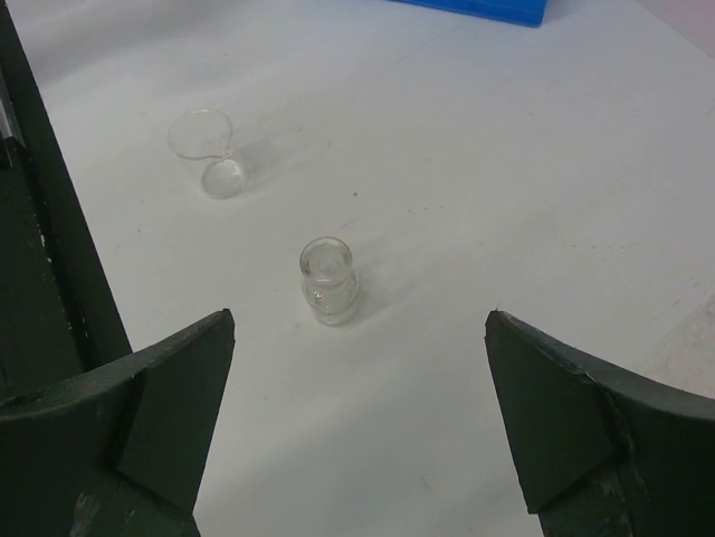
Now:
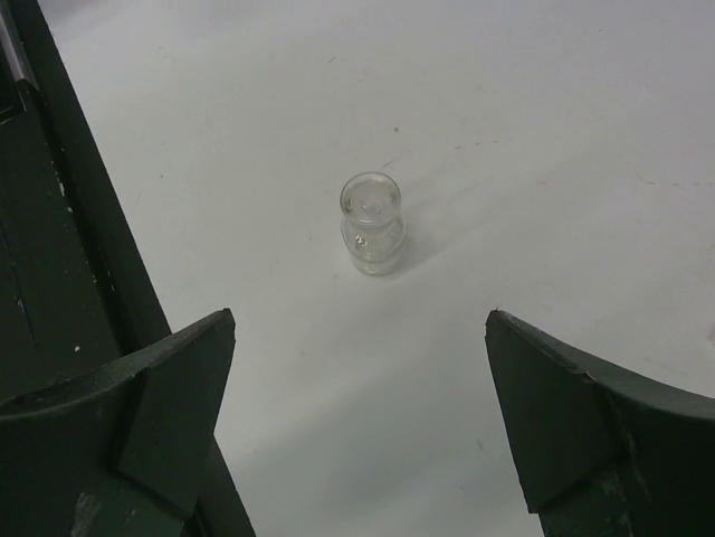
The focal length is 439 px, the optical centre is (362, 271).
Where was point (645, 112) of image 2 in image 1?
[568, 184]
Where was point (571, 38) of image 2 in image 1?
[507, 118]
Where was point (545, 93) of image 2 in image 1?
[485, 165]
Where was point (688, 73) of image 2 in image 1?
[602, 152]
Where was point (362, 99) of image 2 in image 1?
[325, 165]
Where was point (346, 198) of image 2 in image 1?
[305, 260]
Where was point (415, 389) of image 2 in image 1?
[367, 430]
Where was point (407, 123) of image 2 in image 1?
[365, 188]
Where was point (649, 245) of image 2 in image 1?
[572, 300]
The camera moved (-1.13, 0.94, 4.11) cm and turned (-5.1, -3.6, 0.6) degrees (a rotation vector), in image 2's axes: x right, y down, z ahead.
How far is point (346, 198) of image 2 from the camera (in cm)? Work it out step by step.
Same point in image 1: (305, 260)
Lens distortion: small
With the camera's turn undone = (305, 260) rotated by (5.1, 3.6, -0.6) degrees = (332, 221)
Parallax in y = 221 - 198 = 23 px
Pixels from centre = 221 - 271 = -50 px
Depth = (focal length * move down - pixels from centre * move ahead) / parallax = (439 * 0.94 - (-50) * 4.11) / 23 = (412.66 - (-205.5)) / 23 = 618.16 / 23 = 26.9 cm
